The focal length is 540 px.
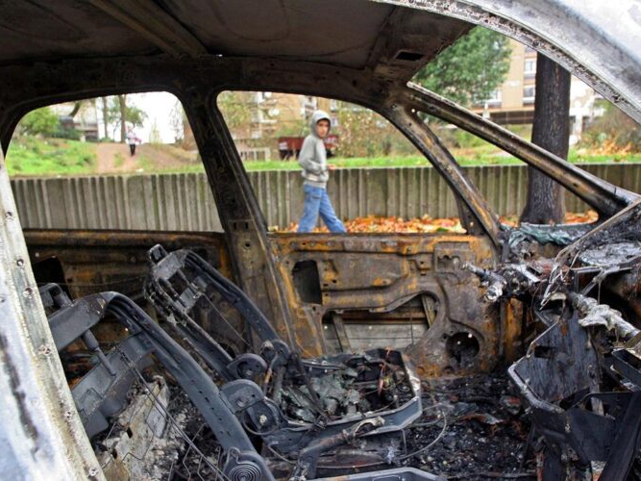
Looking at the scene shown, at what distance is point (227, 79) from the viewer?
3.29 metres

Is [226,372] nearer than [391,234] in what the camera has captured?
Yes

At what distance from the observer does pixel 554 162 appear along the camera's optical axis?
2.97 meters

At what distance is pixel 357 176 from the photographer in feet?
28.2

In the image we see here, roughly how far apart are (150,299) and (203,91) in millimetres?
1468

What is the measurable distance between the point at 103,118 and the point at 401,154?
23.6 ft

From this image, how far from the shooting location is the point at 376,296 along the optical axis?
325 cm

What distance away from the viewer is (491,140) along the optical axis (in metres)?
3.10

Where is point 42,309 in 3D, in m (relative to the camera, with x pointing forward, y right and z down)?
(1.24, -0.63, 0.16)

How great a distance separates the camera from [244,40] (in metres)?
3.04

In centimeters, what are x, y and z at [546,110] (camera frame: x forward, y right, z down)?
(600, 257, -148)

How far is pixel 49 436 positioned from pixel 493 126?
2704mm

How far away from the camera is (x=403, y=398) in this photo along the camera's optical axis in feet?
9.32

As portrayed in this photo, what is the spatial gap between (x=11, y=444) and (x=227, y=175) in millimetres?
2394

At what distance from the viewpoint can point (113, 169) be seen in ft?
40.2

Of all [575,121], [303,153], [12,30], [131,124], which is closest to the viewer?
[12,30]

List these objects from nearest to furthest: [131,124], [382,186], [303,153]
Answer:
1. [303,153]
2. [382,186]
3. [131,124]

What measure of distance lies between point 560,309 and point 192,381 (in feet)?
5.11

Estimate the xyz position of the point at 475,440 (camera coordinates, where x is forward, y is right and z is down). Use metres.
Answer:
(2.74, 0.80, 1.03)

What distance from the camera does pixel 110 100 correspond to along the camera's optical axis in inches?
492

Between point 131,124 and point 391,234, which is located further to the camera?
point 131,124

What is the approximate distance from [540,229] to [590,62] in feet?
6.47

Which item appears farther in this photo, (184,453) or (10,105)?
(10,105)
